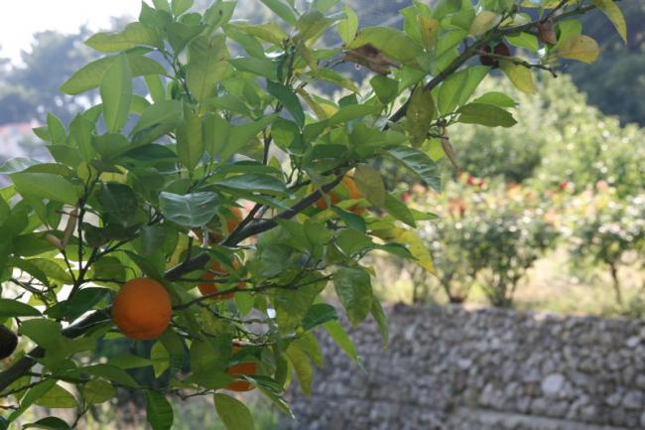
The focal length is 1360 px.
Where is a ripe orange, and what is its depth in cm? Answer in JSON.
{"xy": [142, 309], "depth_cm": 151.0}
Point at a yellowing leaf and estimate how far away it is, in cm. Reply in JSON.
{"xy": [580, 49], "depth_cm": 169.1}
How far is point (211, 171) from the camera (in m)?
1.536
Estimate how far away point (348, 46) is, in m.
1.672
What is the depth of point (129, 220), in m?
1.491
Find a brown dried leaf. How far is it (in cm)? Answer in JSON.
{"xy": [370, 59], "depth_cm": 165.5}
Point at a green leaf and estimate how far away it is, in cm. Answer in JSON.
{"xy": [101, 69], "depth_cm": 165.6}
